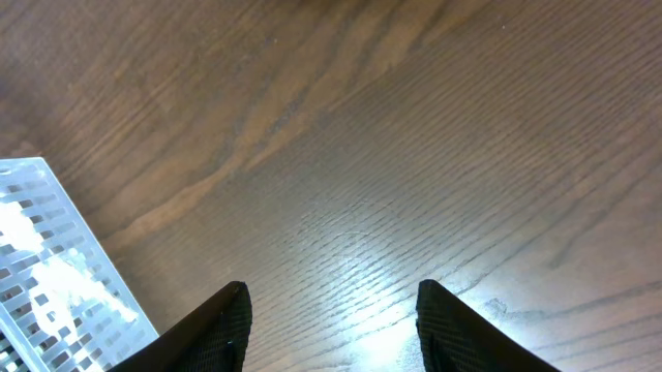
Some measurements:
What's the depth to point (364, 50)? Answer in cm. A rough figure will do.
22 cm.
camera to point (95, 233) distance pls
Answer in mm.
Its depth is about 287 mm.
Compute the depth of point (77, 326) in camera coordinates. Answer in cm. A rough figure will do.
Its depth is about 24 cm.
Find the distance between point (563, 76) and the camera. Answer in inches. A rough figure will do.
8 in.
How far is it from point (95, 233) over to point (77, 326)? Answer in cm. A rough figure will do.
It's about 8 cm.
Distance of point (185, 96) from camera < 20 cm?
no
